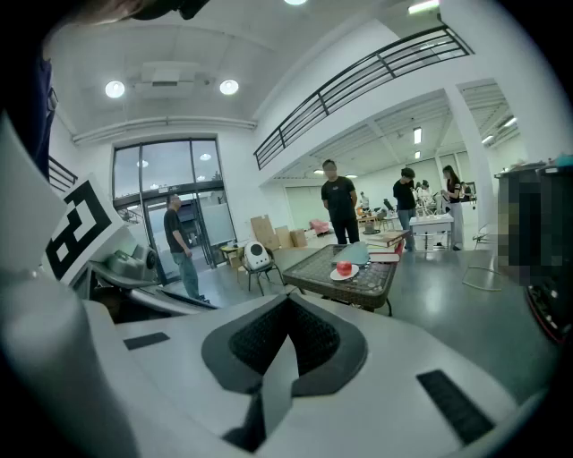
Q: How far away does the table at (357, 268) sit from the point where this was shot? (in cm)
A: Approximately 64 cm.
